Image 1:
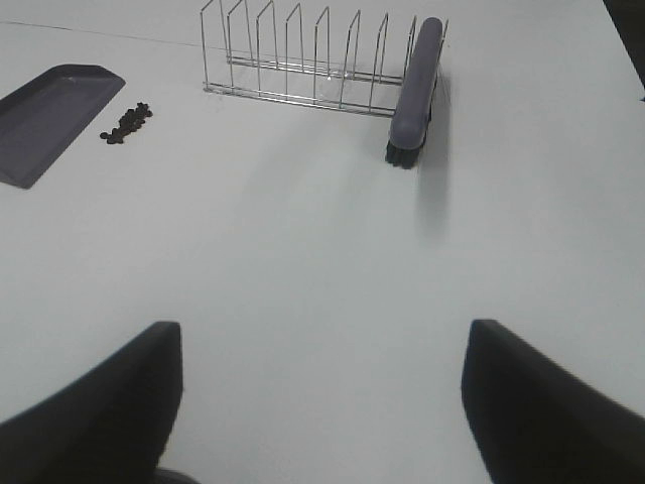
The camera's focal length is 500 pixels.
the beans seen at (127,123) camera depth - 600 mm
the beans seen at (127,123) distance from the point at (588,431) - 610 mm
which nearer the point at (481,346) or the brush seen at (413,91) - the point at (481,346)
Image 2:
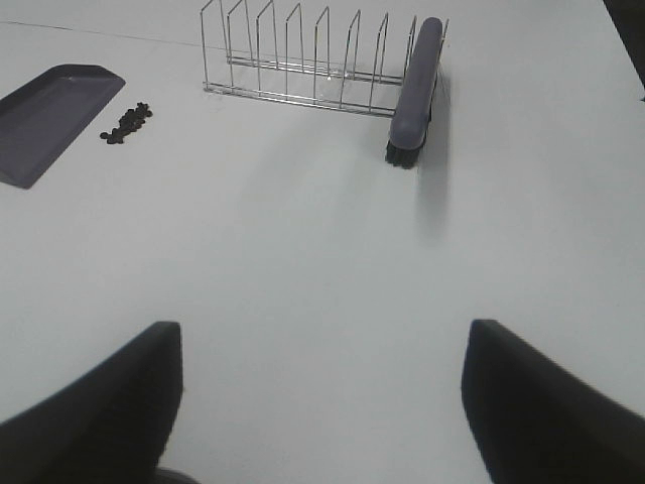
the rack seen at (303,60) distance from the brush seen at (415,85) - 255 mm
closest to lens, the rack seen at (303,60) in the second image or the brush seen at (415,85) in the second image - the brush
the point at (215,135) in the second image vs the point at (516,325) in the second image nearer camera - the point at (516,325) in the second image
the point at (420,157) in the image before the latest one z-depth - 574 mm
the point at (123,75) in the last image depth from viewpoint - 675 mm
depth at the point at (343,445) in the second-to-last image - 349 mm
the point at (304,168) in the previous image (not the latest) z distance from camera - 556 mm
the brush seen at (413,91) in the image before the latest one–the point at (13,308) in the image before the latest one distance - 411 mm
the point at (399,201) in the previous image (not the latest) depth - 521 mm
